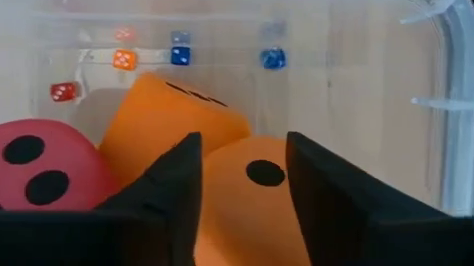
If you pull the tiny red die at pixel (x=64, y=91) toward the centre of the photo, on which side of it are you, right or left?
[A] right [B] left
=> A
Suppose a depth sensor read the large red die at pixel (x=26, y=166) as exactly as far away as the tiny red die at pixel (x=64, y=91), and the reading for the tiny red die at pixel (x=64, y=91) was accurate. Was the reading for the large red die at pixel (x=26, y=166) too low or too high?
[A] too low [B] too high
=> B
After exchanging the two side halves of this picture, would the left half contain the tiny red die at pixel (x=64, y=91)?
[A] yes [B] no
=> B
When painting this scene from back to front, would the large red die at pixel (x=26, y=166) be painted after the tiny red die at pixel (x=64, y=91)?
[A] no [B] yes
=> B
